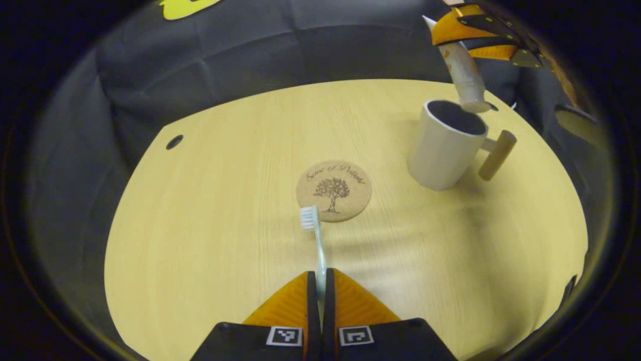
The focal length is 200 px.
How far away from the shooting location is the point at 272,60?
495 millimetres

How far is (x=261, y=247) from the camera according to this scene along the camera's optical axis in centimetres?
20.5

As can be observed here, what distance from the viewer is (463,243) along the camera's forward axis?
18.0 cm

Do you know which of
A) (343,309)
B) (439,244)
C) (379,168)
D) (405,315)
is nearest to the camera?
(343,309)

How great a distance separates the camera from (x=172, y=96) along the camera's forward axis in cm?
51.5

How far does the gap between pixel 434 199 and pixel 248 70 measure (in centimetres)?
65.1

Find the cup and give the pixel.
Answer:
[444,146]

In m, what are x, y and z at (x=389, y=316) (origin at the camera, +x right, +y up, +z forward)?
(0.034, -0.073, 0.067)

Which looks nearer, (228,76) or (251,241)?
(251,241)

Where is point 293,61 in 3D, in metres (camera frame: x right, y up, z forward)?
(-0.082, 0.432, 0.506)

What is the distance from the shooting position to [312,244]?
20.6 centimetres

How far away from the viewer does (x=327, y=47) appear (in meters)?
0.47

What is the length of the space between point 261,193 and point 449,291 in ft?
0.92

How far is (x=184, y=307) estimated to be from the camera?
6.13 inches

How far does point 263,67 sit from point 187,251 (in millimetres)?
609

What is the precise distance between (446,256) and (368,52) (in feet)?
2.09

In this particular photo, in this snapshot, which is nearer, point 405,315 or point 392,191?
point 405,315

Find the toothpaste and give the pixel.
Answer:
(465,82)

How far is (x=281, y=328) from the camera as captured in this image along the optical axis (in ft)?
0.18

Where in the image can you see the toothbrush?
(322,261)

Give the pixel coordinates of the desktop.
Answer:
(203, 230)

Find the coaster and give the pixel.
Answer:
(334, 190)
